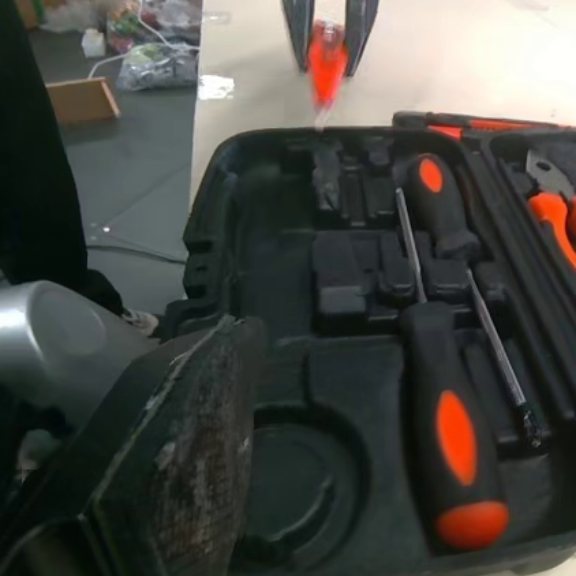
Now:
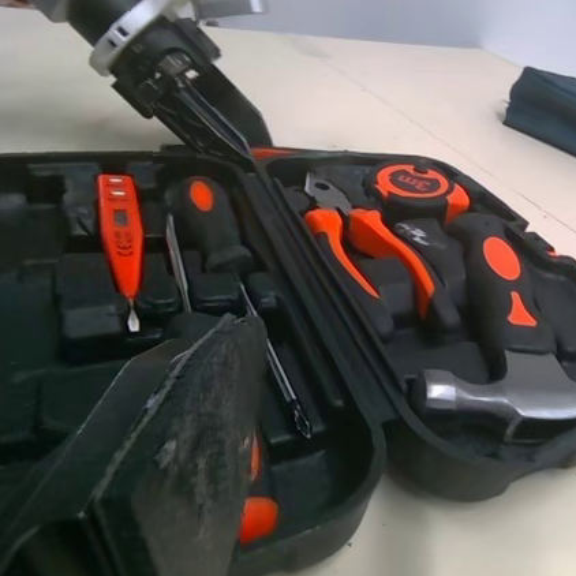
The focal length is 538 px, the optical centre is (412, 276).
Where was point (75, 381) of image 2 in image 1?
[333, 357]
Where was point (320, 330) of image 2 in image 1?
[549, 333]
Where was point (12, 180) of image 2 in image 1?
[272, 153]
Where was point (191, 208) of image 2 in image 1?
[422, 187]
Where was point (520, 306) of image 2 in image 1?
out of view
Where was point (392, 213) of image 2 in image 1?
out of view
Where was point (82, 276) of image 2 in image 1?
[333, 253]
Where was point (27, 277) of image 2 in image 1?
[287, 247]
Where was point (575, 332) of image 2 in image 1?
out of view
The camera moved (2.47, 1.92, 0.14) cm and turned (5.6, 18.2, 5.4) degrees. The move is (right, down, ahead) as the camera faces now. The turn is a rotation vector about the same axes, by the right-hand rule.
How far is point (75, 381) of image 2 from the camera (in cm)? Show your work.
Same point in image 1: (333, 357)
Lens distortion: small
Without the rotation = (333, 357) rotated by (-5.6, -18.2, -5.4) degrees = (151, 440)
Disparity in x = 151 − 75 = 76 px
Pixels from centre = 151 − 412 = -261 px
Depth = (focal length × move right − pixels from centre × move ahead) ÷ disparity = (538 × 2.47 − (-261) × 0.14) ÷ 76 = (1328.86 − (-36.54)) ÷ 76 = 1365.4 ÷ 76 = 18.0 cm
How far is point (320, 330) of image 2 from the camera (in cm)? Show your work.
Same point in image 1: (549, 333)
Lens distortion: small
Without the rotation = (549, 333) rotated by (-5.6, -18.2, -5.4) degrees = (383, 380)
Disparity in x = 383 − 320 = 63 px
Pixels from centre = 383 − 412 = -29 px
Depth = (focal length × move right − pixels from centre × move ahead) ÷ disparity = (538 × 2.47 − (-29) × 0.14) ÷ 63 = (1328.86 − (-4.06)) ÷ 63 = 1332.92 ÷ 63 = 21.2 cm
